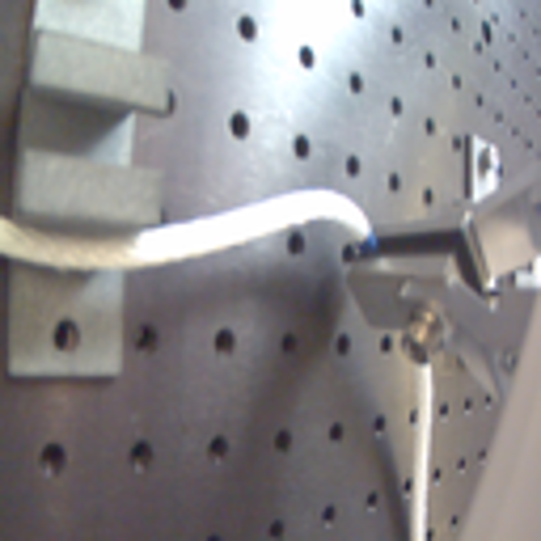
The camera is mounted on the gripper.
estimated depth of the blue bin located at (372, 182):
No blue bin in view.
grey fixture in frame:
Yes.
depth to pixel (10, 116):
9.1 centimetres.
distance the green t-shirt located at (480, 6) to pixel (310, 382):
Can't see any green t-shirt.
